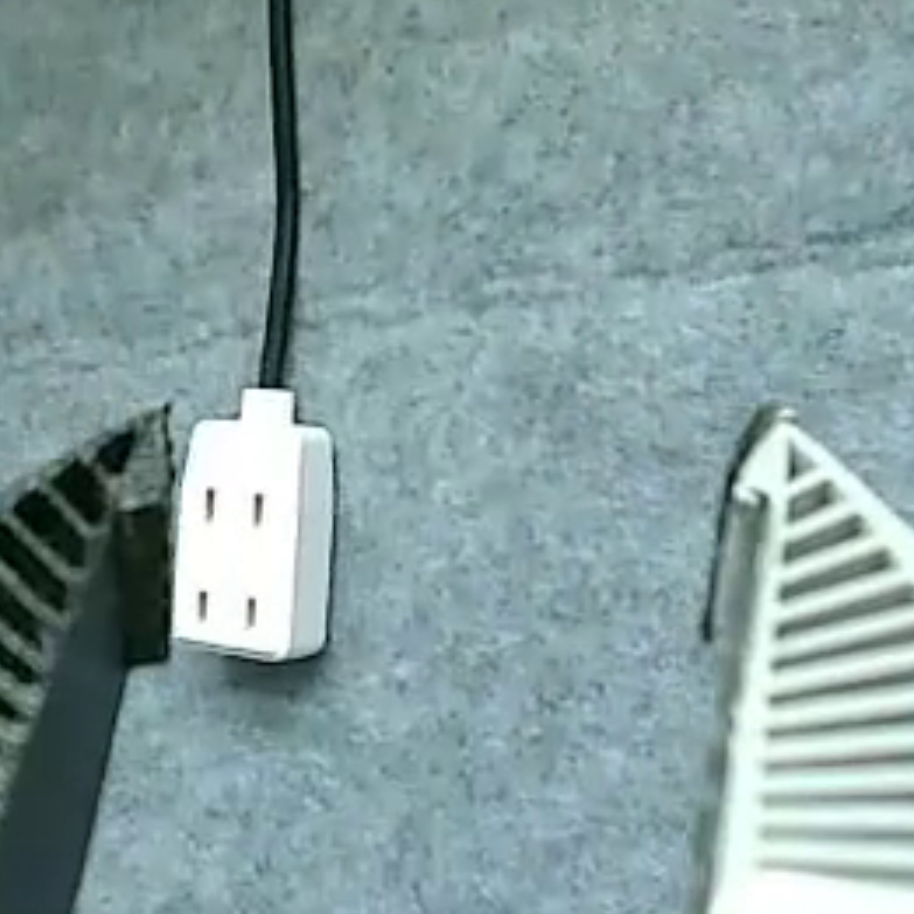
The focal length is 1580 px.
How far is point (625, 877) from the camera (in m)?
0.307
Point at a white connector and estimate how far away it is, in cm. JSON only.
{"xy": [257, 471], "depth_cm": 33.2}
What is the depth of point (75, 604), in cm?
10.9
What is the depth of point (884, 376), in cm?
28.9
